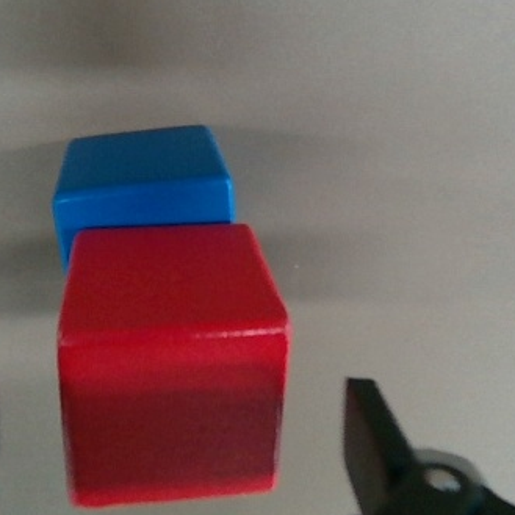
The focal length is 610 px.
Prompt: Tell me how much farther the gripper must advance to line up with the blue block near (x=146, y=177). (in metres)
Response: Roughly 0.015 metres.

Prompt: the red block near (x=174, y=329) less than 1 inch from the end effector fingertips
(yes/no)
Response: no

